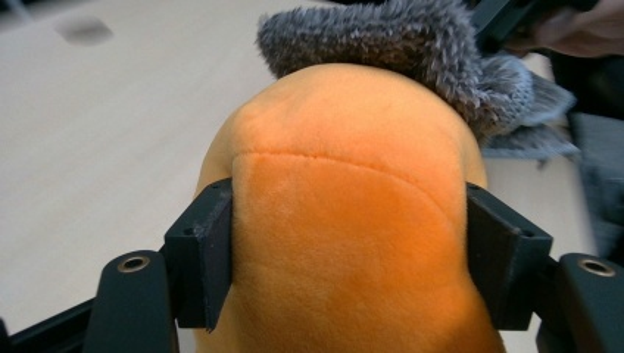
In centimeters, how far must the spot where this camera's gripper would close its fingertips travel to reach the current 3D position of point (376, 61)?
5.8

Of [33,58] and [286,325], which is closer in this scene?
[286,325]

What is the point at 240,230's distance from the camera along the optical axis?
8.0 cm

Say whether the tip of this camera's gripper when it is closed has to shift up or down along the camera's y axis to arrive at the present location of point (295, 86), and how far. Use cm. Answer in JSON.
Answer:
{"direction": "up", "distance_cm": 3.4}

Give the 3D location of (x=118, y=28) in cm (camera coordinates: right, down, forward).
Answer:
(-23.3, -17.9, 38.2)

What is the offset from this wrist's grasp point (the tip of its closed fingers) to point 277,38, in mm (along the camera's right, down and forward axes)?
(-25, -67, 25)

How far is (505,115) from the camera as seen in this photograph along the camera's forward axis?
111 mm

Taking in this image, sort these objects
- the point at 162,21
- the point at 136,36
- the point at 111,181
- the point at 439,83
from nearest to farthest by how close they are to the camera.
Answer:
the point at 439,83, the point at 111,181, the point at 136,36, the point at 162,21

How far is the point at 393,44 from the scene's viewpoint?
12.3cm

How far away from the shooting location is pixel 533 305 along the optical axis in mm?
67

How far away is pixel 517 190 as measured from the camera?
0.806 feet

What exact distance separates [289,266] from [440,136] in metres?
0.051

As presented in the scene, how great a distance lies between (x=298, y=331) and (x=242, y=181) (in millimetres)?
38

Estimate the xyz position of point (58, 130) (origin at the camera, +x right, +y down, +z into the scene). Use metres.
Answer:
(-0.205, -0.038, 0.256)

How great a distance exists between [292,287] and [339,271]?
0.46 inches

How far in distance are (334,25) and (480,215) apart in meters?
0.091

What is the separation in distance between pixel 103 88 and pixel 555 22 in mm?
341

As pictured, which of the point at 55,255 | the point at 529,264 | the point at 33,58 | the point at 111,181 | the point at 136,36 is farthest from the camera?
the point at 136,36

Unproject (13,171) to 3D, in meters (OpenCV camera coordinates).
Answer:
(-0.210, -0.004, 0.224)

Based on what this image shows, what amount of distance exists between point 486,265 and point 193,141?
0.766ft

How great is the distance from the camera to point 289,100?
9.0 centimetres

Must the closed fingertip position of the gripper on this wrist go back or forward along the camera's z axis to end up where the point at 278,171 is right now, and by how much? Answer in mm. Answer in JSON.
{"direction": "back", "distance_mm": 34}

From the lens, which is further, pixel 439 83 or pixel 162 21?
pixel 162 21

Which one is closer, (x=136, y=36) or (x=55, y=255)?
(x=55, y=255)

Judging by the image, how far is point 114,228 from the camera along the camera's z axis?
199 mm

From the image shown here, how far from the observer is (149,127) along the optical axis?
0.870 ft

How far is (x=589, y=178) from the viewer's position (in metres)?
1.208
